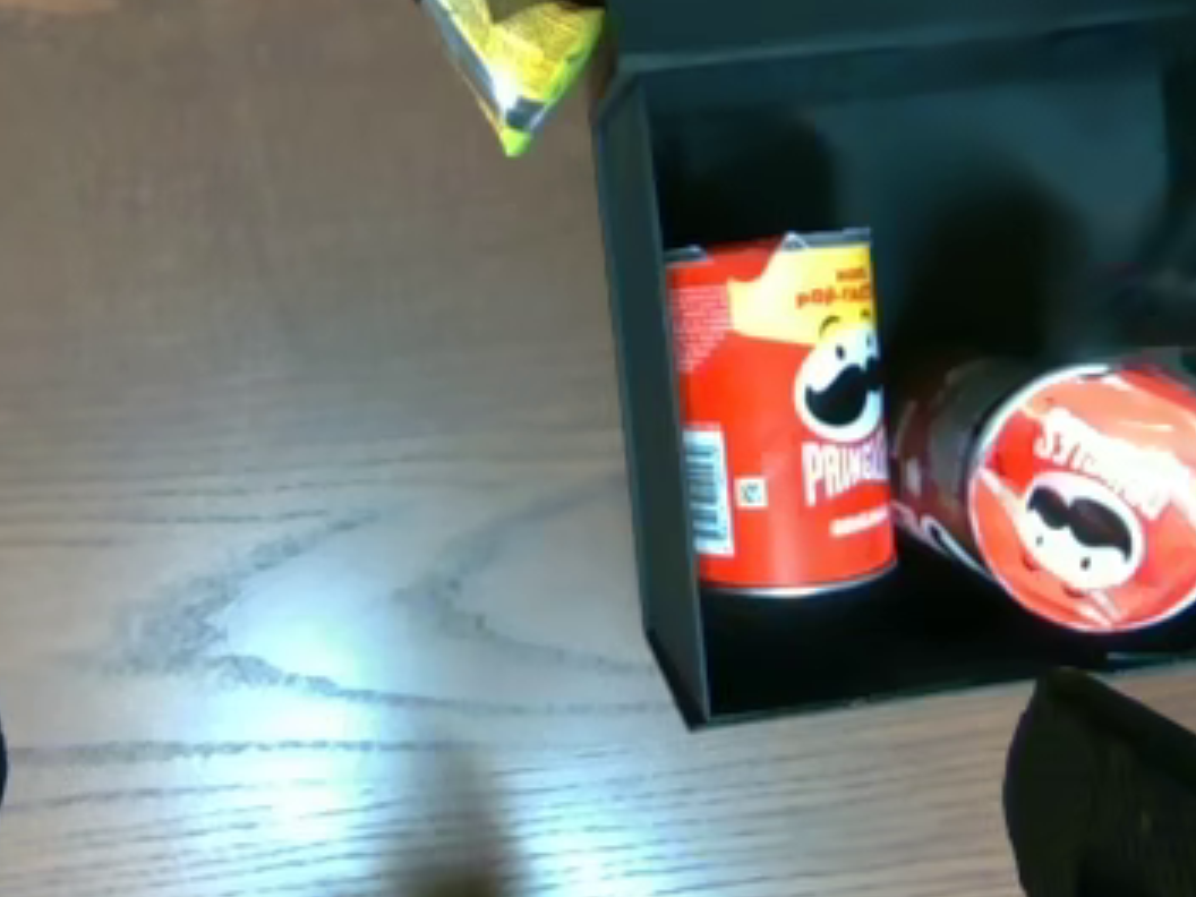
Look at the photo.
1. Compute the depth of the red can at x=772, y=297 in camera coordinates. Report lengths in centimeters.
It's about 30.8 cm away.
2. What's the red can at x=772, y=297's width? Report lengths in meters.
0.058 m
